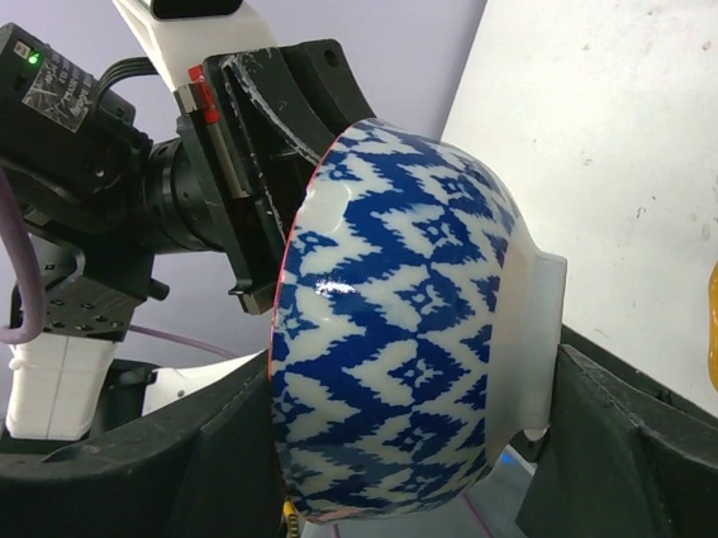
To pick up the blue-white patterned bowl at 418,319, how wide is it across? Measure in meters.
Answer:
approx. 0.066 meters
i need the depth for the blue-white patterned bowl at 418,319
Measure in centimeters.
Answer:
approx. 11.3 centimeters
